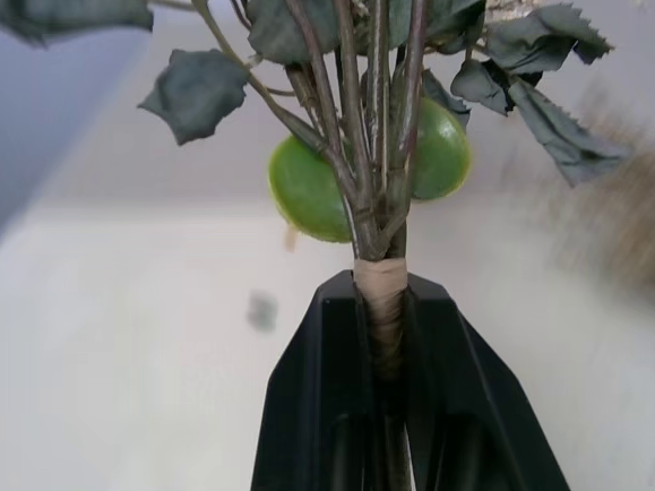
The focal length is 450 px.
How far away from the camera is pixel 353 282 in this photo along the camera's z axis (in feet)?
0.28

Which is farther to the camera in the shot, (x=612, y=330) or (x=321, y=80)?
(x=612, y=330)

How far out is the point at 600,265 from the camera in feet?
0.88

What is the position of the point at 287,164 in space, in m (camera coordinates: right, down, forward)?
(-0.009, -0.018, 0.100)

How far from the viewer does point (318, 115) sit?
0.09 meters

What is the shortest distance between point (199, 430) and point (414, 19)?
0.749 feet

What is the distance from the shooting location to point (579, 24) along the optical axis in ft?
0.31

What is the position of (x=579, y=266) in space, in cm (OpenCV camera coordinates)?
(15.4, 1.3, 26.9)

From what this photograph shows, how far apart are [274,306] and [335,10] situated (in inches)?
8.56

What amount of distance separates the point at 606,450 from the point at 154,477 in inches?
8.79

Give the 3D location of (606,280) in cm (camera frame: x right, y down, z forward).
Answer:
(16.5, 2.0, 26.0)

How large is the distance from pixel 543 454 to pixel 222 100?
89mm

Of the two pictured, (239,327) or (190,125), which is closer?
(190,125)

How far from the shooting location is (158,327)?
0.29m

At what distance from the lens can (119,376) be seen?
0.27m

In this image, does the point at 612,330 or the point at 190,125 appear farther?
the point at 612,330

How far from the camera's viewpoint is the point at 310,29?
87 mm

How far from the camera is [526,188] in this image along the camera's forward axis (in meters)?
0.31

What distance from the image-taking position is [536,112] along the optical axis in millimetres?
112

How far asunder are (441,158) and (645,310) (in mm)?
216

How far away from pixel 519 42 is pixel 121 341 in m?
0.28
